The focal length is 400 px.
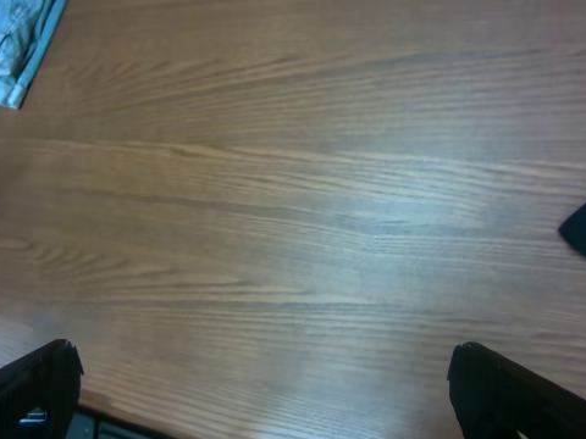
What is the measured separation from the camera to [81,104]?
57.7 centimetres

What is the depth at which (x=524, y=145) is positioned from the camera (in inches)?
16.36

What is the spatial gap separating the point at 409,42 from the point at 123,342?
0.51 m

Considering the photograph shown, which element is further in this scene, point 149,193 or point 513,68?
point 149,193

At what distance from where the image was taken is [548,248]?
1.309 ft

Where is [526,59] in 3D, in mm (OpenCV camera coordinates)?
(241, -166, 424)

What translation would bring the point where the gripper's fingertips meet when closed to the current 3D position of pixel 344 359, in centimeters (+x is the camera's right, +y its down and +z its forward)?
(6.3, 11.8, 34.1)

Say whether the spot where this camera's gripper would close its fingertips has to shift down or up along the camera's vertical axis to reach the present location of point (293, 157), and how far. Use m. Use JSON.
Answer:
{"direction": "up", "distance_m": 0.109}

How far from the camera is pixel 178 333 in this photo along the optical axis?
491mm

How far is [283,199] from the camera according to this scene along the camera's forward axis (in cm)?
47.5

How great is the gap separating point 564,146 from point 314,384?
1.160 feet

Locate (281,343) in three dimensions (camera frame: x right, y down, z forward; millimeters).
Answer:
(-14, 142, 456)

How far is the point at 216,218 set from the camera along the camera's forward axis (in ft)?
1.63

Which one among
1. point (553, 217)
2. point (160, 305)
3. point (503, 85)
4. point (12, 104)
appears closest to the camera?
point (553, 217)

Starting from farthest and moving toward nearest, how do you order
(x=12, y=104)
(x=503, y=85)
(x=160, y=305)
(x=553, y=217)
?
(x=12, y=104) > (x=160, y=305) > (x=503, y=85) > (x=553, y=217)

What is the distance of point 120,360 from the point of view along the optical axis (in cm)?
50.8

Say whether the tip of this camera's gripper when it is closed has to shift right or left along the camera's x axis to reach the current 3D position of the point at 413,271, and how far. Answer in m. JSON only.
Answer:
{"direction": "right", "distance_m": 0.133}

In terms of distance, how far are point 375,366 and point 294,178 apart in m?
0.23

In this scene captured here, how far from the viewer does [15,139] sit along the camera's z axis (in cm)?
60.6

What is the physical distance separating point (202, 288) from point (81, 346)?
205 millimetres

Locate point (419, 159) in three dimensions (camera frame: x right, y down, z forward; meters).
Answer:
(0.136, -0.066, 0.440)

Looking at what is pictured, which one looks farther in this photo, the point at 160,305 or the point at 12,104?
the point at 12,104

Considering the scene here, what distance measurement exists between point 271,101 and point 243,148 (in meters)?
0.07

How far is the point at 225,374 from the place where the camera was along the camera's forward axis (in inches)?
18.47

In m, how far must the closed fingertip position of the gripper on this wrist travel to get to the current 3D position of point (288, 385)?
0.39

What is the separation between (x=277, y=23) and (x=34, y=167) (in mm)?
428

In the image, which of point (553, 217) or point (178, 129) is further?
point (178, 129)
